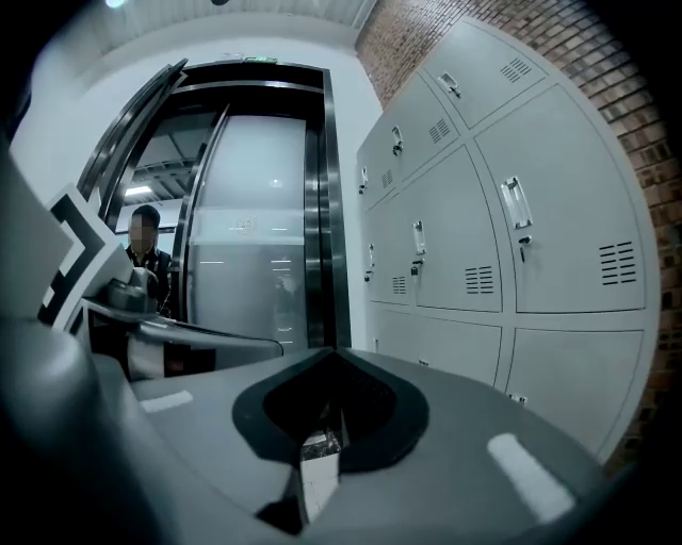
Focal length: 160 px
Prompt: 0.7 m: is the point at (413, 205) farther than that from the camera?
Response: No.

